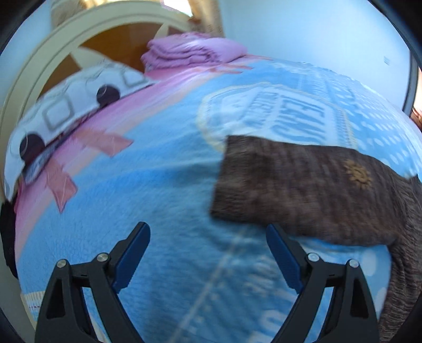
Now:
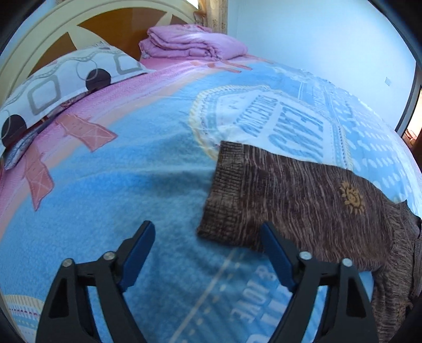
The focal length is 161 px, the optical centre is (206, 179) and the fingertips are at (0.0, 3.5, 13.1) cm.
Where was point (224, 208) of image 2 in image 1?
[233, 190]
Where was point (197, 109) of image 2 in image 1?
[203, 111]
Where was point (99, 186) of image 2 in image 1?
[120, 184]
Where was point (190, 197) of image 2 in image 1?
[202, 185]
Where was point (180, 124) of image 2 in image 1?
[189, 125]
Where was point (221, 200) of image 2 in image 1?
[230, 184]
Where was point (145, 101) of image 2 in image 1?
[155, 109]
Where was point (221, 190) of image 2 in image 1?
[229, 175]
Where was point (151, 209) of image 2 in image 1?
[168, 198]
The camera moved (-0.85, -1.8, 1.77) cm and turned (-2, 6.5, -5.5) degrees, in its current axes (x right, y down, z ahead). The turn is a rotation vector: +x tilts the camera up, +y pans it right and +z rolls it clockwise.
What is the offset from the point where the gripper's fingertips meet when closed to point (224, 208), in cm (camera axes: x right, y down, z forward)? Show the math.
Match in image 1: (233, 190)
Lens distortion: small
Without the rotation = (233, 190) rotated by (2, -6.5, 5.5) degrees = (214, 186)
Parallax in y = 186 - 208 = -22 px
Pixels from centre = 186 - 179 = 7 px
Depth = (focal length · move down - pixels from centre · move ahead) / parallax = (161 · (-1.8) - 7 · 1.77) / (-22) = (-289.8 - 12.39) / (-22) = -302.19 / (-22) = 13.7 cm
Right of the camera = (x - centre x) · depth / focal length = (224 - 206) · 13.7 / 161 = 1.5 cm
Down from the camera = (y - centre y) · depth / focal length = (208 - 179) · 13.7 / 161 = 2.5 cm
From the fingertips = (right, down, depth) - fingertips = (1.5, 2.5, 13.7) - (0.0, 3.5, 13.1) = (1.5, -1.0, 0.6) cm
Between the fingers? maybe
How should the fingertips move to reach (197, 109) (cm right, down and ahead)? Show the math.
Match in image 1: (203, 111)
Lens distortion: small
Without the rotation = (203, 111) rotated by (2, -6.5, 5.5) degrees = (191, 103)
Parallax in x = 191 - 197 = -6 px, too small to triangulate
Depth by eye ≈ 25.3 cm
Right of the camera ≈ -1.5 cm
Down from the camera ≈ -11.8 cm
From the fingertips = (right, down, depth) - fingertips = (-1.5, -11.8, 25.3) - (0.0, 3.5, 13.1) = (-1.5, -15.3, 12.2) cm
Between the fingers? no
